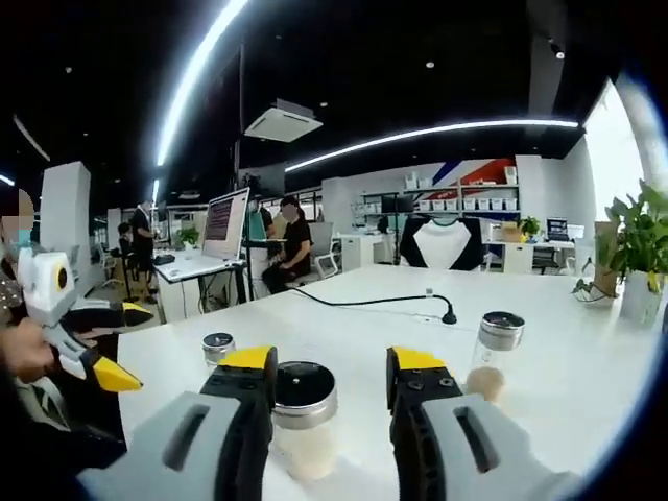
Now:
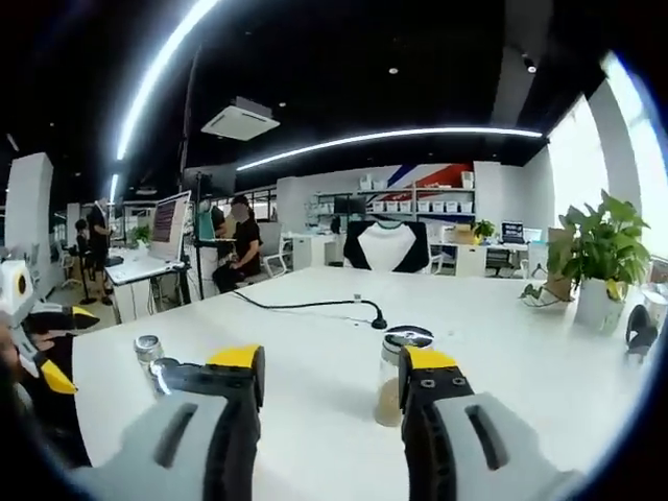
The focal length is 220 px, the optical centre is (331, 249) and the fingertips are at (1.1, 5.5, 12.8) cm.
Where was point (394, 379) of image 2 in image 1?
[492, 367]
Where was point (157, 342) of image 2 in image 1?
[231, 341]
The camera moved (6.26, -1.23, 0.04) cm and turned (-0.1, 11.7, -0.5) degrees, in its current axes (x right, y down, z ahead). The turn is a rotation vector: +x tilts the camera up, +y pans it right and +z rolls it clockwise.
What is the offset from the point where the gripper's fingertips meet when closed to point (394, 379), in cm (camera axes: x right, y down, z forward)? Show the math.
Match in image 1: (492, 367)
Lens distortion: too large to triangulate
Depth ≈ 19.1 cm
Right of the camera ≈ 6.4 cm
Down from the camera ≈ 13.3 cm
Offset = (right, down, depth) - fingertips = (6.4, 13.3, 19.1) - (1.1, 5.5, 12.8) = (5.3, 7.8, 6.3) cm
Is that point where the fingertips would close? no
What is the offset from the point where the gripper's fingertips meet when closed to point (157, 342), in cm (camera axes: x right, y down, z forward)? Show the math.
Match in image 1: (231, 341)
Lens distortion: too large to triangulate
Depth ≈ 20.7 cm
Right of the camera ≈ -23.5 cm
Down from the camera ≈ 12.6 cm
Offset = (right, down, depth) - fingertips = (-23.5, 12.6, 20.7) - (1.1, 5.5, 12.8) = (-24.6, 7.1, 7.9) cm
Is that point where the fingertips would close? no
